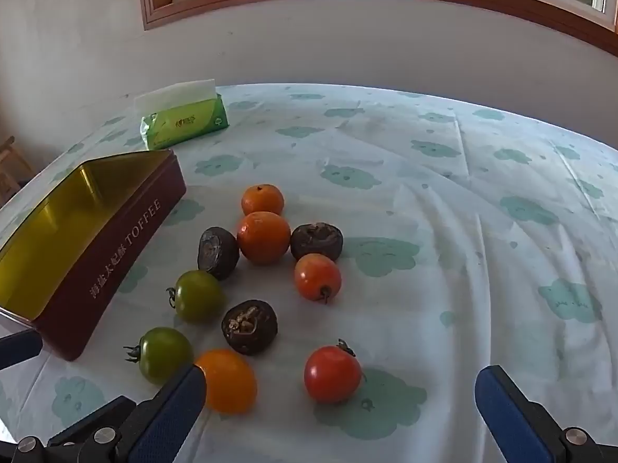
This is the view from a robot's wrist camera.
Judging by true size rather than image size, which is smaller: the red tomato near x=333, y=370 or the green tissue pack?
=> The red tomato.
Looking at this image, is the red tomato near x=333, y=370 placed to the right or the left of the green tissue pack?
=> Right.
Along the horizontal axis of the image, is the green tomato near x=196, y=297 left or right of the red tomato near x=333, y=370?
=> Left.
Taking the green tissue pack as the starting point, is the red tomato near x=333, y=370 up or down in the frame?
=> Down.
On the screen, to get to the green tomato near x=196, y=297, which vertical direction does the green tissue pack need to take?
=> Down.
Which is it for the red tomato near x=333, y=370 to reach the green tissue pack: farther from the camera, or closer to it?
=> Farther.
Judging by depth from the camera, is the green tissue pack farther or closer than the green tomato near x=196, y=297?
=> Farther.
